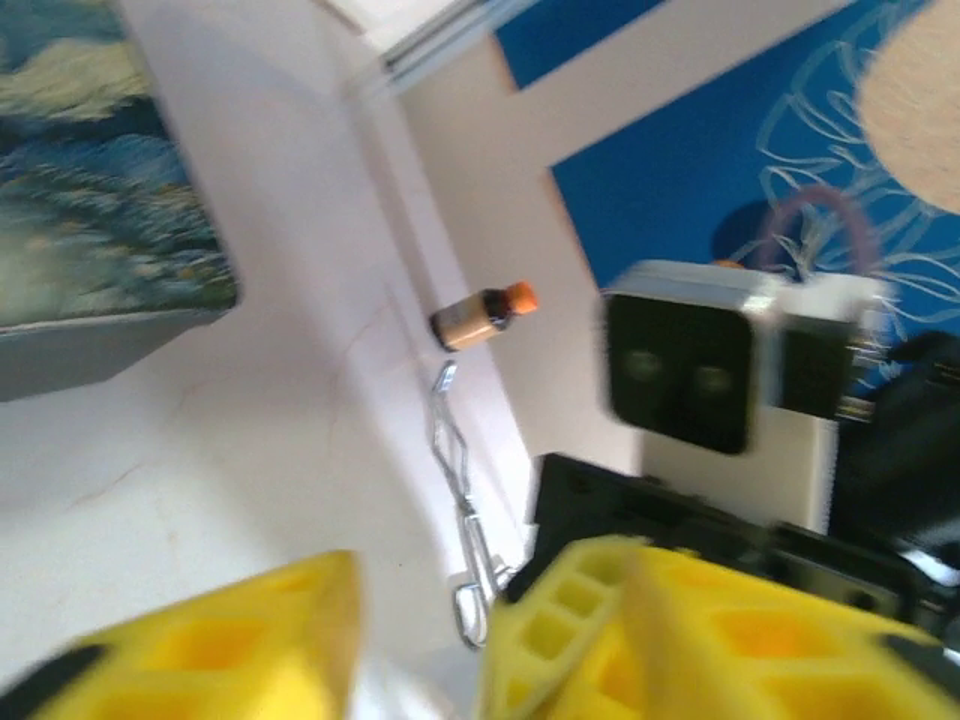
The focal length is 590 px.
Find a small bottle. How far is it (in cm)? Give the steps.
Position in the image: (480, 318)
Opposite edges: (436, 337), (533, 292)
Size in pixels = √((533 − 436)² + (337 − 292)²) = 107 px
Physical size ≈ 10.3 cm
Distance = focal length × physical size / size in pixels = 590 × 10.3 / 107 = 56.8 cm
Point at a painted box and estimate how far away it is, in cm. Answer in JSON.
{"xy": [105, 180], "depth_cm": 20.6}
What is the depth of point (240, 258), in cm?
37.9
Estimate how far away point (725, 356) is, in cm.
13.9
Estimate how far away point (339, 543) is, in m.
0.359
